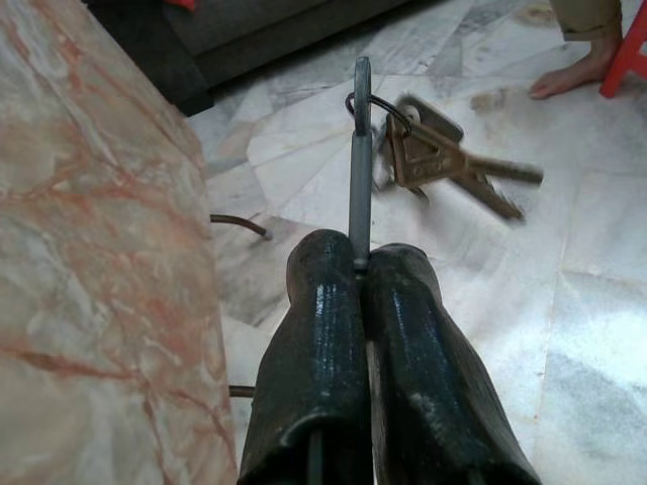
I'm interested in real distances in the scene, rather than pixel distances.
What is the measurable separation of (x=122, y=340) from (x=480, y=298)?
65.7cm

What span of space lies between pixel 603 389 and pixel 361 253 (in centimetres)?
79.4

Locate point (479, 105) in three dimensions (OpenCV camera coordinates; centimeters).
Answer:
(41.7, -37.7, 112.4)

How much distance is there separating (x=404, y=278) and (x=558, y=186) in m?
0.98

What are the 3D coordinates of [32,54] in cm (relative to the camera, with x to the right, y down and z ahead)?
(-40.1, -26.1, 57.0)

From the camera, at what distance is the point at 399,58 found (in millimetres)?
1339

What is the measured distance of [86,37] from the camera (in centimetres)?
72.7

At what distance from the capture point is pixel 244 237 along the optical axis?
1.14m

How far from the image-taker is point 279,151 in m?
1.29

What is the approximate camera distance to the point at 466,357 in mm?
66

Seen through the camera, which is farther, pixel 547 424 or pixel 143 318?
pixel 547 424

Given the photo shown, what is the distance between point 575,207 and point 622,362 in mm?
330

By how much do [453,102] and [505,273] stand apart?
55.2 cm

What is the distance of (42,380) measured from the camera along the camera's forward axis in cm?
38.8

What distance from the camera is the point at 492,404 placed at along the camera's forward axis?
6.2cm

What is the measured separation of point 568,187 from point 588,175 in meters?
0.05

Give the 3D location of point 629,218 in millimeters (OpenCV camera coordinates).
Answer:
(612, -52, 836)

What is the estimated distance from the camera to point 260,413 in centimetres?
6.4

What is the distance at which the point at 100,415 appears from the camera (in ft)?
1.41

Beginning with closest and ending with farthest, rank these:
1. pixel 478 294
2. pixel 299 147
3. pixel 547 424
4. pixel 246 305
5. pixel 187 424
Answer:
pixel 187 424
pixel 547 424
pixel 478 294
pixel 246 305
pixel 299 147

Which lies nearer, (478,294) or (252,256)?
(478,294)

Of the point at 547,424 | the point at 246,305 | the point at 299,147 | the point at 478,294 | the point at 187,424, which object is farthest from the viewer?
the point at 299,147

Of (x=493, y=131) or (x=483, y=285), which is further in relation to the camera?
(x=493, y=131)
